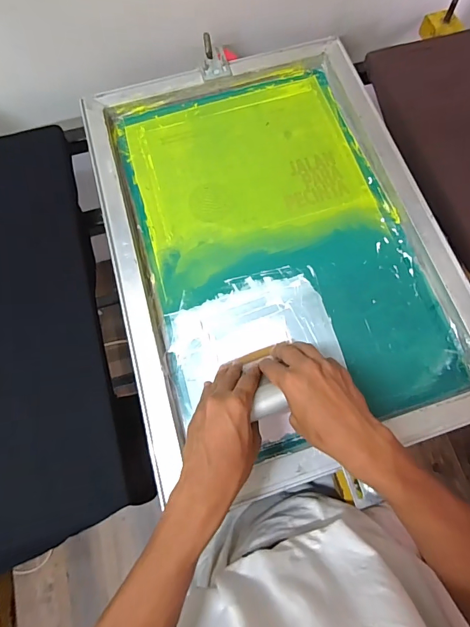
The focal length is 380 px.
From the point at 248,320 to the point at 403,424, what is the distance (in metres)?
0.239

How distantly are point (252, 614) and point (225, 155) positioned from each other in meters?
0.580

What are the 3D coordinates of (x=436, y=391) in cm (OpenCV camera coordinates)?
(26.9, 10.2, 49.6)

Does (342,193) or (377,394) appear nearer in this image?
(377,394)

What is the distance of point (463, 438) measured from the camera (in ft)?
4.194

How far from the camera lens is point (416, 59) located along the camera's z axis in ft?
2.107

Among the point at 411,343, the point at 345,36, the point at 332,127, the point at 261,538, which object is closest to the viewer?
the point at 261,538

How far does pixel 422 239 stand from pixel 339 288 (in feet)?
0.462

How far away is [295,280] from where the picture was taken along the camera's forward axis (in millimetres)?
552

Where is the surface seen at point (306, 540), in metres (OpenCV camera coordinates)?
(0.075, 0.231, 0.404)

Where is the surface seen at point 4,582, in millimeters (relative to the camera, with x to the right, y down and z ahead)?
(-280, 327, 511)

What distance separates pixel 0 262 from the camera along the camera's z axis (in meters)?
0.600

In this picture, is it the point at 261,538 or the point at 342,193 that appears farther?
the point at 342,193

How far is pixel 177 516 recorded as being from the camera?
0.341 m

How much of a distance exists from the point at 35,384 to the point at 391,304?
531 millimetres

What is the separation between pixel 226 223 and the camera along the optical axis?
585 millimetres

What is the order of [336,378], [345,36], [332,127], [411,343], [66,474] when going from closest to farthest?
[336,378]
[411,343]
[66,474]
[332,127]
[345,36]

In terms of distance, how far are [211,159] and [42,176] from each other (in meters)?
0.275

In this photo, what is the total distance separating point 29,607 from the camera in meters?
1.249

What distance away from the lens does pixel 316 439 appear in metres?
0.360

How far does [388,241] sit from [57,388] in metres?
0.545

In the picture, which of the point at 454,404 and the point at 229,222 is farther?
the point at 229,222

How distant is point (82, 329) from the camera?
617 mm
